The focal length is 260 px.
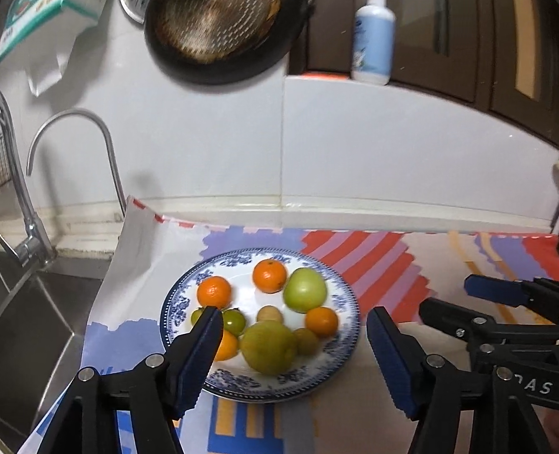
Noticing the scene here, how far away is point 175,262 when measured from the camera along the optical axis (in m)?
0.355

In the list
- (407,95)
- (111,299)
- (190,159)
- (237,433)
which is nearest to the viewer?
(237,433)

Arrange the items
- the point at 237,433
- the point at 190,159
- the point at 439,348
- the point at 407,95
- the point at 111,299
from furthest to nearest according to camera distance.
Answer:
the point at 190,159 > the point at 407,95 > the point at 111,299 > the point at 439,348 > the point at 237,433

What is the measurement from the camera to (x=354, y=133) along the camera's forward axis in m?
0.347

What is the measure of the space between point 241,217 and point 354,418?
32.3cm

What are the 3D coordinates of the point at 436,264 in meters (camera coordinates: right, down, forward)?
(0.246, 0.056, 0.345)

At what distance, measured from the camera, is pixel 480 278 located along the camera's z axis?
0.151 metres

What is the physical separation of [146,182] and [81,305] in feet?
0.752

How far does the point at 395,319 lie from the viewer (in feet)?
0.854

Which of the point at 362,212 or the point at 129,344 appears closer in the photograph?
the point at 129,344

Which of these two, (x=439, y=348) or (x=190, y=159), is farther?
(x=190, y=159)

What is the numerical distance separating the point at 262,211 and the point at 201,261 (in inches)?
4.78

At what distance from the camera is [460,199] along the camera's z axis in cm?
39.0

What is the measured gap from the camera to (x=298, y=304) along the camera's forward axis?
249 millimetres

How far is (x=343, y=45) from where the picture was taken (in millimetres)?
333

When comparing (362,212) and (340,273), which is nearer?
(340,273)

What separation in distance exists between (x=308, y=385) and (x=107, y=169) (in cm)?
45.3

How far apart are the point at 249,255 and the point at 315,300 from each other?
0.134 metres

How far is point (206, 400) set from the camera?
0.181m

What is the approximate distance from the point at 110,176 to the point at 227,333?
1.185 ft

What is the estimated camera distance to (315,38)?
1.085 ft

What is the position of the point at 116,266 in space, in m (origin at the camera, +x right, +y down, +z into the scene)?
(-0.217, 0.048, 0.288)

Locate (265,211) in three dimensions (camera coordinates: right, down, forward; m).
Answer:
(-0.022, -0.024, 0.401)
